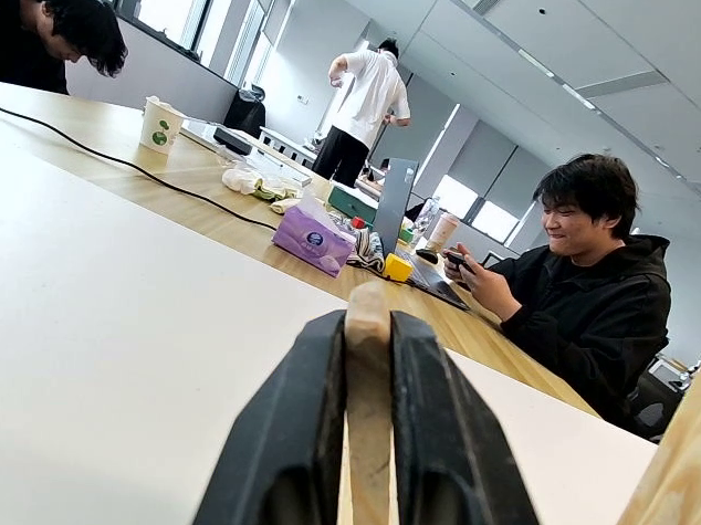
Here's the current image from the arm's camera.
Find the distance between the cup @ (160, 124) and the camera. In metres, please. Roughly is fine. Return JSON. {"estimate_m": 0.62}
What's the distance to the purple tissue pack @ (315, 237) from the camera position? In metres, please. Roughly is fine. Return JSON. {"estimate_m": 0.50}
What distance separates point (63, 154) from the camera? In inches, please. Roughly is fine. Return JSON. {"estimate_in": 17}
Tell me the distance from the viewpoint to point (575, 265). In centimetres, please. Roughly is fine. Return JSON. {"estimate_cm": 83}
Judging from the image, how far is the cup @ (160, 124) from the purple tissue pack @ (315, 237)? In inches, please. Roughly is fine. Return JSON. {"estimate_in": 15}
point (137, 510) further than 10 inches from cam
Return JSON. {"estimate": false}
